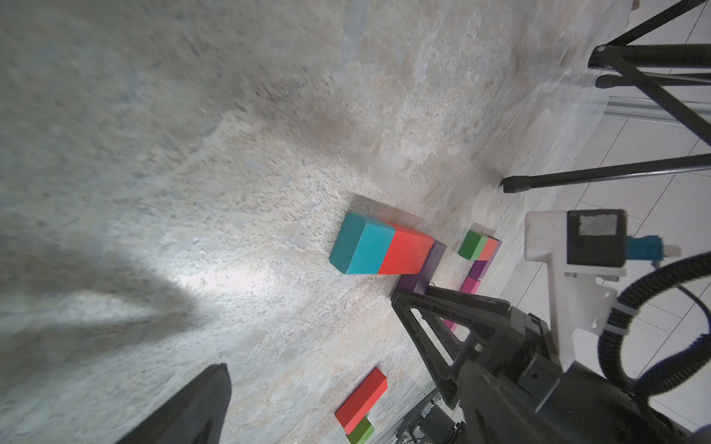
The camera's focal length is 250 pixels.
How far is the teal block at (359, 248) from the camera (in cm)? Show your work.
Actual span ≈ 3.0 cm
Edges: (350, 273), (372, 218)
Apparent span = √((372 - 350)² + (273 - 218)²) = 59 px
Depth = focal length · actual span / apparent span = 250 · 3.0 / 59 = 12.7 cm
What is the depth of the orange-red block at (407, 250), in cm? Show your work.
Actual span ≈ 3.2 cm
Edges: (402, 274), (412, 229)
Apparent span = √((412 - 402)² + (274 - 229)²) = 46 px
Depth = focal length · actual span / apparent span = 250 · 3.2 / 46 = 17.4 cm
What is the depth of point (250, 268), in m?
0.107
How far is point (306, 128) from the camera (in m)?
0.097
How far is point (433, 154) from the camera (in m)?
0.165
